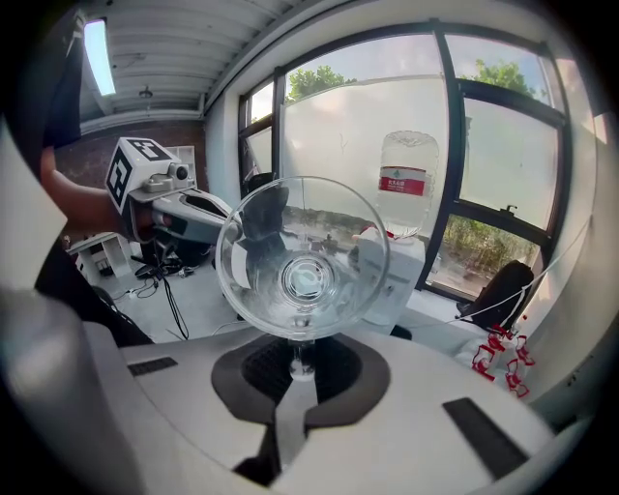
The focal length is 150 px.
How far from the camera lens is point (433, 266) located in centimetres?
91.1

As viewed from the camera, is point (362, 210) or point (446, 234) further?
point (446, 234)

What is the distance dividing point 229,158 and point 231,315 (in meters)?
2.270

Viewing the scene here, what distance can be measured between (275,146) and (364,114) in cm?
104.6

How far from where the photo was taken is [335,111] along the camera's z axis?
1084 millimetres

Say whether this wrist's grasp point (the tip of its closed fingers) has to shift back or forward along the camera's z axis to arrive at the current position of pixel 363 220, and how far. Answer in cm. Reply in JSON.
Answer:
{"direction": "back", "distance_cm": 2.0}

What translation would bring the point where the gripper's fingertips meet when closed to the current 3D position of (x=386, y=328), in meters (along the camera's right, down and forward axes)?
(0.420, 0.395, 0.568)

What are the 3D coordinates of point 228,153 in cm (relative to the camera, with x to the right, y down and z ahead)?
(-129.5, -147.3, 193.4)

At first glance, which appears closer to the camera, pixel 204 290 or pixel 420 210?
pixel 420 210

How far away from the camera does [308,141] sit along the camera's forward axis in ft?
4.483

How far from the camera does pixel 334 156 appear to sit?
4.120 ft

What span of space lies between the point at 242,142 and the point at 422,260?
9.170ft

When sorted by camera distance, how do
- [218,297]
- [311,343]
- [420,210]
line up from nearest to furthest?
[311,343], [420,210], [218,297]

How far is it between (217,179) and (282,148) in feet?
4.898

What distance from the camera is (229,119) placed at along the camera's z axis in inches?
68.07

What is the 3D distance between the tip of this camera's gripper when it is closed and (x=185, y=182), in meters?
0.216

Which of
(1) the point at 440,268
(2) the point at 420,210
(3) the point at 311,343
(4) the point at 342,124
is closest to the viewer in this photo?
(3) the point at 311,343

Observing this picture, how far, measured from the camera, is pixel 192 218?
124mm

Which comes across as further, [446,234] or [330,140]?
[330,140]

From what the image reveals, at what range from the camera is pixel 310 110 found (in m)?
1.212

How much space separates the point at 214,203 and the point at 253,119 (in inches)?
103.42

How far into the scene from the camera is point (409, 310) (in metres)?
0.835

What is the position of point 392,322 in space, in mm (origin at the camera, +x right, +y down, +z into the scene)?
(429, 403, 651)

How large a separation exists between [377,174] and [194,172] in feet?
10.550

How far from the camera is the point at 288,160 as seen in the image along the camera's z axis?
160.7 cm

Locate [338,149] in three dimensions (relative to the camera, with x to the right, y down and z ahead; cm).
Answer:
(27.1, -89.4, 120.5)

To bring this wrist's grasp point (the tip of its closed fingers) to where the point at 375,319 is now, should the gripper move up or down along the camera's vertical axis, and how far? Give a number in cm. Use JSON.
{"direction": "down", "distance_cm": 34.6}
